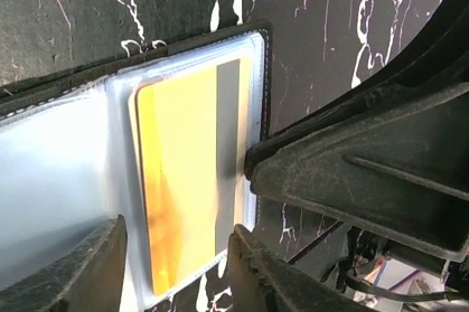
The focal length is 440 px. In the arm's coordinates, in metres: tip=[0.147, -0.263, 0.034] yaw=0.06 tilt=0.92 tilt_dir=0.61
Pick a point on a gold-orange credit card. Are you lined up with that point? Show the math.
Gold-orange credit card: at (183, 164)
Spot straight below the gripper: (146, 220)
Gap right in the image ≈ 0.017 m
Gap up in the image ≈ 0.017 m
Image right, in the arm's axes = (cos(yaw), sin(yaw)) = (cos(0.06), sin(0.06)) = (0.998, 0.060)
Image up, in the arm's axes = (-sin(yaw), cos(yaw)) = (-0.060, 0.998)
Move = gap right * image right + gap up * image up = 0.017 * (0.998, 0.060) + 0.017 * (-0.060, 0.998) = (0.016, 0.018) m
New position = tip + move = (0.147, -0.263) + (0.016, 0.018) = (0.163, -0.245) m
Distance to move = sqrt(0.016^2 + 0.018^2) = 0.024 m
Lined up (within 0.02 m)? 0.024 >= 0.02, so no
